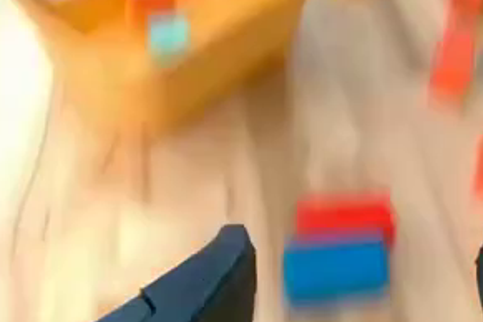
Q1. From this photo, how wide is the blue block near (334, 264)? Use cm. Tell me briefly.
A1. Around 3.7cm, I'd say.

Q2. What's the as-the-crow-flies distance from the red block near (349, 213) to the blue block near (334, 264)? Use cm. Answer in a sentence.
A2. It's about 3.9cm.

Q3. What's the camera depth reading for the red block near (349, 213)? Use cm. Answer in a sentence.
A3. The depth is 34.2cm.

